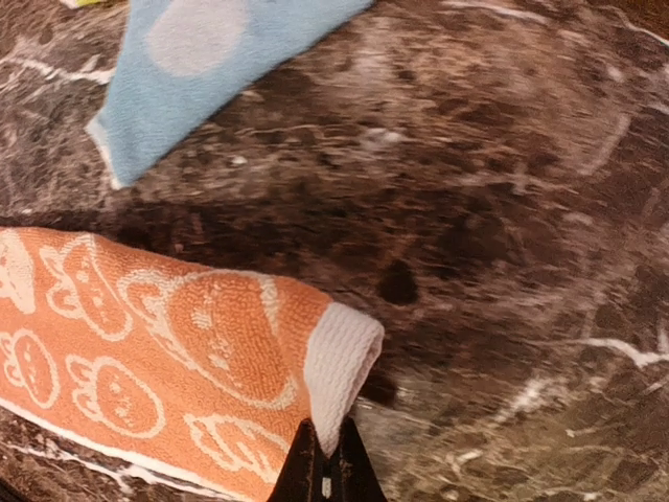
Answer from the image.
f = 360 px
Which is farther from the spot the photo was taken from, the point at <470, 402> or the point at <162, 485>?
point at <162, 485>
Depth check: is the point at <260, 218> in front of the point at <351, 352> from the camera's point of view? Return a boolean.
False
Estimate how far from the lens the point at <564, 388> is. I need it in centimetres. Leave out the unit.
12.7
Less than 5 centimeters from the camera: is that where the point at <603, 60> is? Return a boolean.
False
